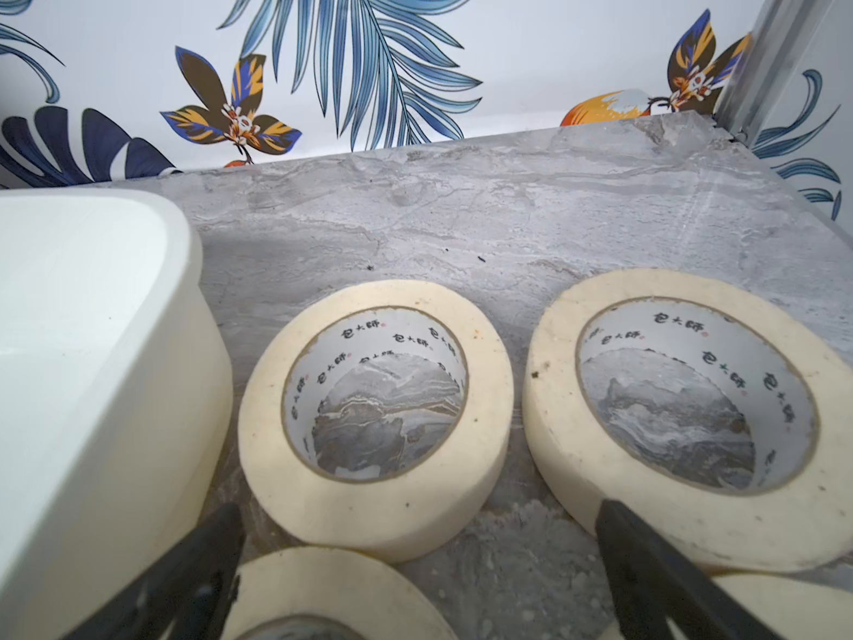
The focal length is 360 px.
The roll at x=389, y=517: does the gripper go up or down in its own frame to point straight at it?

down

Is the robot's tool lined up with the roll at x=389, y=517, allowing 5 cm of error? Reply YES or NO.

YES

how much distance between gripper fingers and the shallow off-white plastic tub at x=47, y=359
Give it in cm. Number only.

27.9

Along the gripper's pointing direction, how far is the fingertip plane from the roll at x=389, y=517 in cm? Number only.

1.8

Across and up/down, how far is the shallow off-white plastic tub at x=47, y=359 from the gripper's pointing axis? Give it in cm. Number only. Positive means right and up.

-24.3, -3.8

